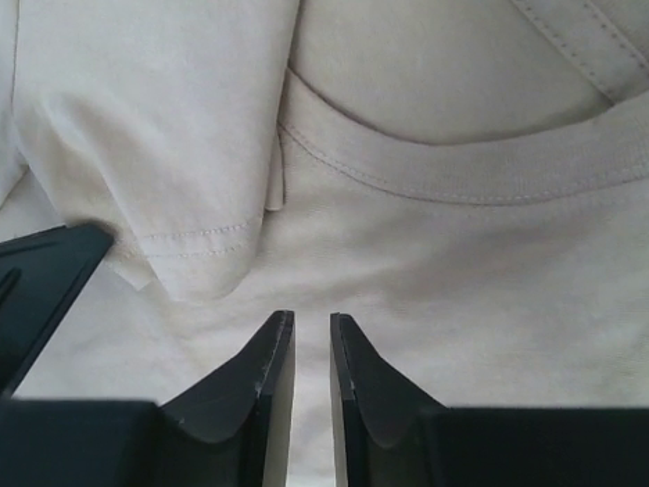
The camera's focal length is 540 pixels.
Which of the surface at x=336, y=296 and the surface at x=520, y=7 is at the greater distance from the camera? Use a full sentence. Answer: Between the surface at x=336, y=296 and the surface at x=520, y=7, the greater distance from the camera belongs to the surface at x=336, y=296.
i need the depth for the collar at x=526, y=175
Use a full sentence. Answer: From the viewpoint of this photo, the collar at x=526, y=175 is 13.8 cm away.
How distant is the collar at x=526, y=175 from the surface at x=380, y=229? Use a full sentence. Answer: The straight-line distance between the surface at x=380, y=229 and the collar at x=526, y=175 is 4.9 cm.
Say whether the surface at x=311, y=484 sits closer to the lens than the surface at x=380, y=229 does. Answer yes or no. Answer: No
